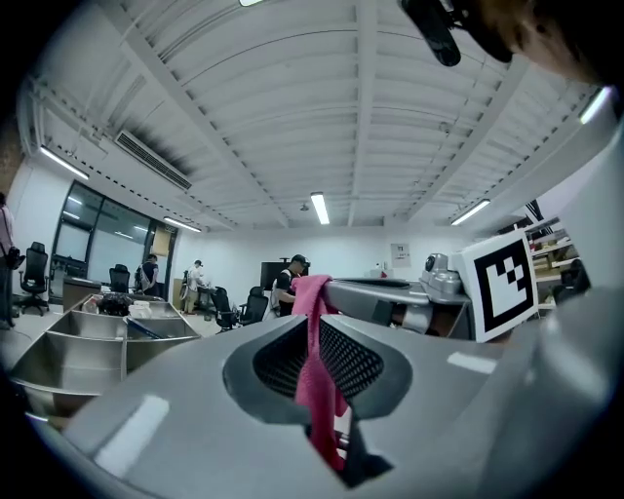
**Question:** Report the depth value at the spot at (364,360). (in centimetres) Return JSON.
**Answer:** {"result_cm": 7.8}

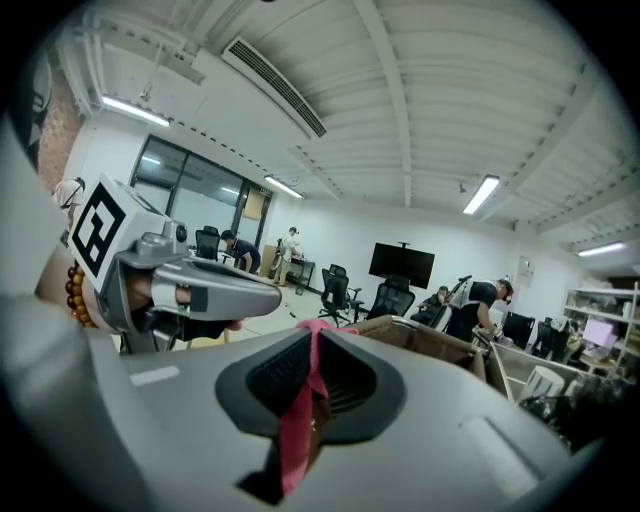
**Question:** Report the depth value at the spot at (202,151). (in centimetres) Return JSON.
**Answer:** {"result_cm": 285.2}

